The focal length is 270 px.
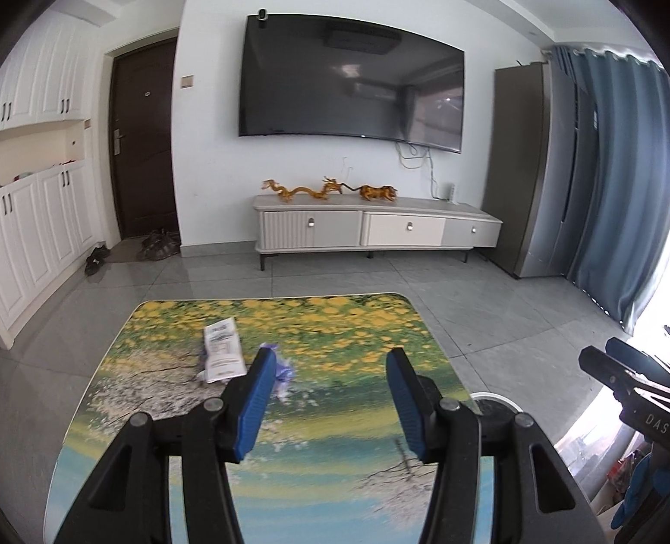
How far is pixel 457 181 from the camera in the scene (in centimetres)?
190.3

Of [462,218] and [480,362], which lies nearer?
[480,362]

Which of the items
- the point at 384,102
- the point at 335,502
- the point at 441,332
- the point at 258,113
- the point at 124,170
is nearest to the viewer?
the point at 335,502

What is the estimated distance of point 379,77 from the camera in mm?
1389

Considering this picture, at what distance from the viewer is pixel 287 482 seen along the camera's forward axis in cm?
21.1

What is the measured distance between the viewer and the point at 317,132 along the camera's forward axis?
58.98 inches

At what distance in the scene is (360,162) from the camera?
1.69m

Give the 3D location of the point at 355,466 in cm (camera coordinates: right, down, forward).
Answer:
(2.4, 21.2, 23.4)

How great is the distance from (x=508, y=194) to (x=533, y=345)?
123.4cm

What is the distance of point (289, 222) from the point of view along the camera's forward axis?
149.2 cm

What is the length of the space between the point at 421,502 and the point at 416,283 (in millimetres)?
1465

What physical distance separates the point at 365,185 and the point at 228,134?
3.223ft

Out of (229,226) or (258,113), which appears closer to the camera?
(258,113)

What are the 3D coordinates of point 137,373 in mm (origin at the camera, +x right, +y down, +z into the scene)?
(-311, 156, 309)

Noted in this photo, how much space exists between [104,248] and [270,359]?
8.615 feet

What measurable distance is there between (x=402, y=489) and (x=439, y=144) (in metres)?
2.00

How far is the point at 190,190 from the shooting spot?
5.076 ft

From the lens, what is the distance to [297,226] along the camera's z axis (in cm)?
151.8

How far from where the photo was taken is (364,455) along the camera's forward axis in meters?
0.25

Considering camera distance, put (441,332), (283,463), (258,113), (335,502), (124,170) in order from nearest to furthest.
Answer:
(335,502), (283,463), (441,332), (258,113), (124,170)

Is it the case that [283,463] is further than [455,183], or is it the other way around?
[455,183]

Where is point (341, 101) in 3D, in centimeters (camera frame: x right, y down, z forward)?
(4.7, -108.3, 142.8)

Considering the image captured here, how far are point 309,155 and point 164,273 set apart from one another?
4.054 ft
